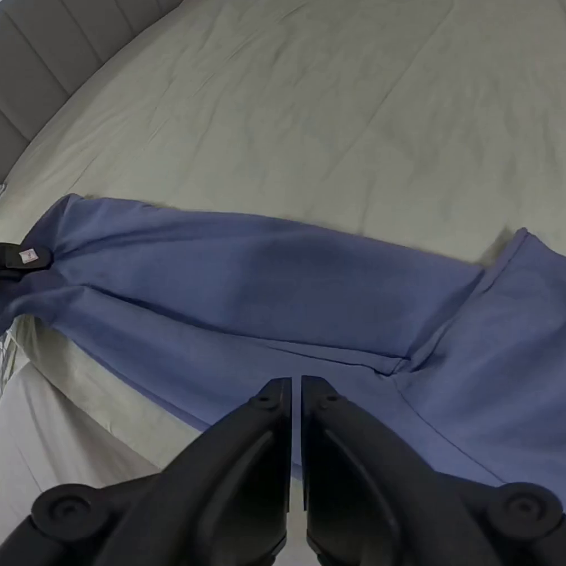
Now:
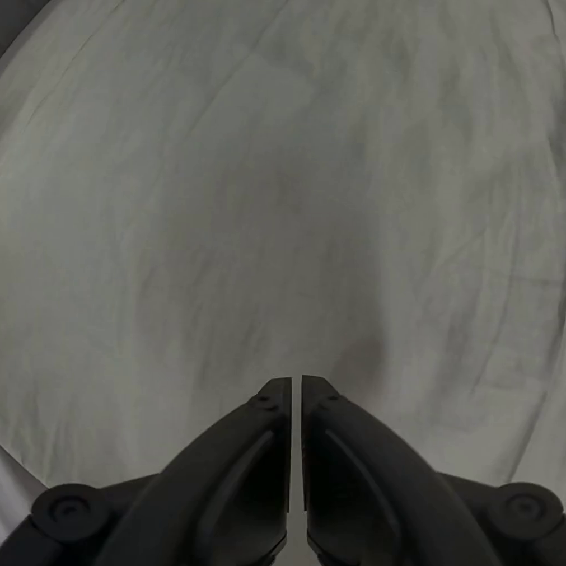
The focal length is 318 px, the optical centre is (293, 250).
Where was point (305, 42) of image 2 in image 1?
[407, 127]
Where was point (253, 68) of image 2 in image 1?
[369, 142]
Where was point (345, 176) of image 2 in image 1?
[434, 233]
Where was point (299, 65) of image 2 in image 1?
[404, 146]
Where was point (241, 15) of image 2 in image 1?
[355, 92]
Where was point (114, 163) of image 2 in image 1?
[253, 194]
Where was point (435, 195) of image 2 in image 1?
[492, 252]
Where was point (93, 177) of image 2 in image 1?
[232, 200]
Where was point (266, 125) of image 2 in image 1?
[380, 188]
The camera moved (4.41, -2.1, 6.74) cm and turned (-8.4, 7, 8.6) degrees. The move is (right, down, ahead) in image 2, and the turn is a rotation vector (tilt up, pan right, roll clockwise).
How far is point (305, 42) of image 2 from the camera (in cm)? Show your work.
Same point in image 1: (407, 127)
Lens distortion: too large to triangulate
Depth by eye ≈ 18.7 cm
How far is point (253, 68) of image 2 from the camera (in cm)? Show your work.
Same point in image 1: (369, 142)
Lens distortion: too large to triangulate
Depth by eye ≈ 18.7 cm
